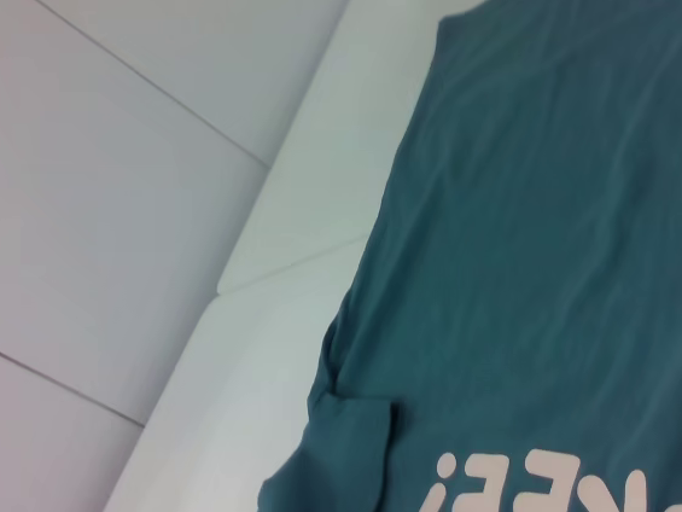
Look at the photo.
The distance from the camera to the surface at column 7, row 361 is 824 mm.
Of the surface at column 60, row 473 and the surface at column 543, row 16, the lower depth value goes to the surface at column 543, row 16.
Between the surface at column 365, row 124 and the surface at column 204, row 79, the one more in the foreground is the surface at column 365, row 124.
